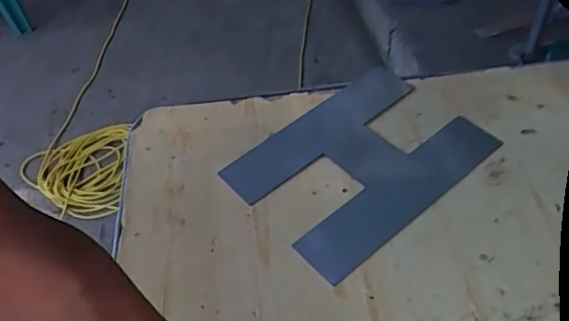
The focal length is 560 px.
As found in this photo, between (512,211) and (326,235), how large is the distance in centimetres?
17.4

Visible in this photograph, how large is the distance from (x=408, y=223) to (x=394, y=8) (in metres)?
1.057

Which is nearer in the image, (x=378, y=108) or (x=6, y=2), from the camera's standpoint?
(x=378, y=108)

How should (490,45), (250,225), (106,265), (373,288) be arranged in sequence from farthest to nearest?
(490,45) > (250,225) > (373,288) > (106,265)

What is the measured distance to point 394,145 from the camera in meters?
0.578

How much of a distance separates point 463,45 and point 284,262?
1.029 meters

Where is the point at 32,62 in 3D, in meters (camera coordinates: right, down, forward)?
(-0.862, -0.335, 1.904)

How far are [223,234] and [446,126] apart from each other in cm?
26.1

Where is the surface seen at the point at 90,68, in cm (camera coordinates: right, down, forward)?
(-62.7, -29.8, 179.4)

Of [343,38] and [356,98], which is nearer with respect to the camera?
[356,98]

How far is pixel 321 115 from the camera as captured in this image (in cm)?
61.1

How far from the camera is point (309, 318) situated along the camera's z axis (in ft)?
1.534

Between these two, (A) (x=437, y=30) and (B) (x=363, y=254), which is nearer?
(B) (x=363, y=254)

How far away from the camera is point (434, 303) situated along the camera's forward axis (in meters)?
0.464

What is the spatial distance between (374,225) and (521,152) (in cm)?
17.5

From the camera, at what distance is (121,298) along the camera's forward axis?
234 mm

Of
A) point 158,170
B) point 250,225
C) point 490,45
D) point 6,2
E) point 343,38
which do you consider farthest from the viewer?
point 6,2

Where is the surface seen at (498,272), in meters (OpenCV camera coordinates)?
(0.183, 0.096, 0.477)

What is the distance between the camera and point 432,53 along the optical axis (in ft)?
4.647

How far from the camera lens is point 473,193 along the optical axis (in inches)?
21.07

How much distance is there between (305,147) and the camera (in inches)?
23.00

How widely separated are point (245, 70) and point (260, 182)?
1.277 metres

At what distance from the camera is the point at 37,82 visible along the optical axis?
186.8 centimetres
